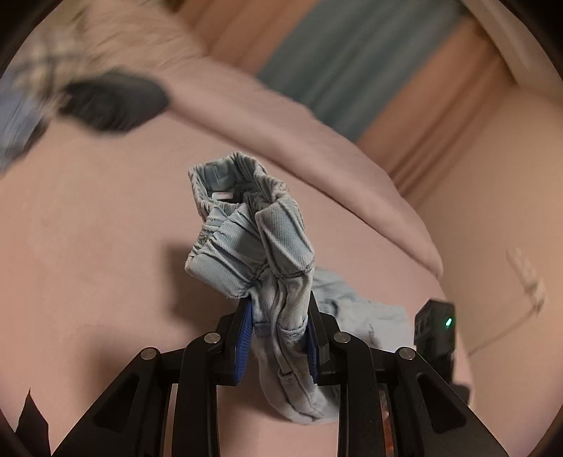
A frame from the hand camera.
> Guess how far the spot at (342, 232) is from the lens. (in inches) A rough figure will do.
16 in
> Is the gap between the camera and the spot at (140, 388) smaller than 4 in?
Yes
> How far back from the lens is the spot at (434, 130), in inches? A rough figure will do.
39 in
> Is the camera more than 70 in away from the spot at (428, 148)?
No
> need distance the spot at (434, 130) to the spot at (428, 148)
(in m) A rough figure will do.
0.14 m
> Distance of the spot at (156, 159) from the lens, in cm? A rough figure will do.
25 cm
